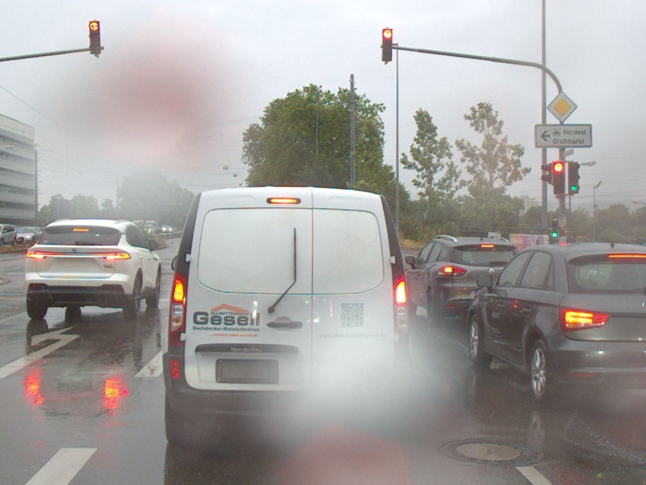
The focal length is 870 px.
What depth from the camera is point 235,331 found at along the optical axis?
5733mm

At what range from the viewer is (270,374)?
5707 millimetres

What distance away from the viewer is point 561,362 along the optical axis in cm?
742

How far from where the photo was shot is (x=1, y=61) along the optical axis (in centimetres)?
2263

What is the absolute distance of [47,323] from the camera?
13998 millimetres

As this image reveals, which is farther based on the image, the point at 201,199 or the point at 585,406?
the point at 585,406

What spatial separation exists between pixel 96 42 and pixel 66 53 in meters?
0.93

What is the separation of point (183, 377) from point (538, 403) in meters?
3.56

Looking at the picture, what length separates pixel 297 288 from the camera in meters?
5.77

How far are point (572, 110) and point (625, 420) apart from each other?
1716cm

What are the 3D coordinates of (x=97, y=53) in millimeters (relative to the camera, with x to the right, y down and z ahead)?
(-5920, -4717, 22557)

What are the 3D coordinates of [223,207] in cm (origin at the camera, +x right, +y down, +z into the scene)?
(-67, -23, 581)

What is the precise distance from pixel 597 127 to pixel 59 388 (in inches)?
615

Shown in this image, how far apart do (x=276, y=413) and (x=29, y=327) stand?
30.1 feet

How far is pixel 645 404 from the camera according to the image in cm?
727

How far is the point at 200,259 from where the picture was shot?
5769 mm

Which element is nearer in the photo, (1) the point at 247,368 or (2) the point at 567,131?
(1) the point at 247,368

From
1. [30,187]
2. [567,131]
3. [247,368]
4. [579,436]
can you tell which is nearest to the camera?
[247,368]

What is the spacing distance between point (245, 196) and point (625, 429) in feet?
12.4

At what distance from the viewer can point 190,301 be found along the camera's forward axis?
5758 millimetres

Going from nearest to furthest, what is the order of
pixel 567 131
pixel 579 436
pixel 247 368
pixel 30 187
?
pixel 247 368
pixel 579 436
pixel 30 187
pixel 567 131

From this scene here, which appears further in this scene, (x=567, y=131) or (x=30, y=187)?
(x=567, y=131)

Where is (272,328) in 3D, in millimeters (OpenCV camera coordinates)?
(-334, 542, 5730)
